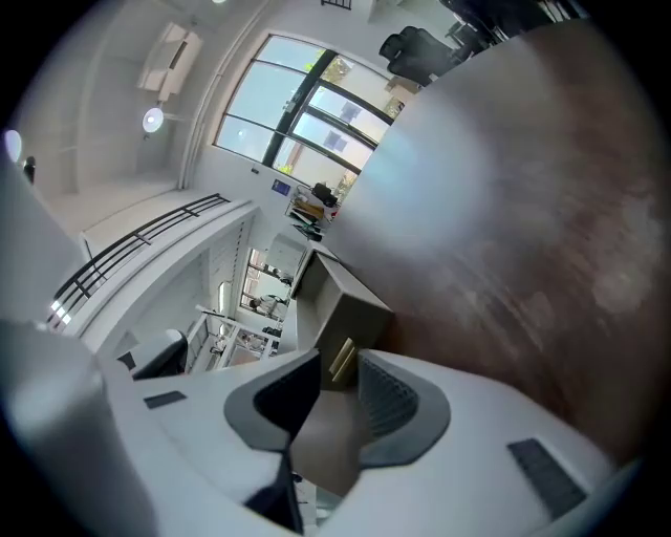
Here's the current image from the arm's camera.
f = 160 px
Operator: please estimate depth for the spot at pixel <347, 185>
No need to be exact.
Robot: Looks like 4.0 m.
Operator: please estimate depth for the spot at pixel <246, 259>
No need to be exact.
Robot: Looks like 5.0 m.
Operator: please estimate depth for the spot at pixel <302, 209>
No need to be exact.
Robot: Looks like 3.7 m.
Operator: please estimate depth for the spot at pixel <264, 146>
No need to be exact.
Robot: Looks like 3.3 m.
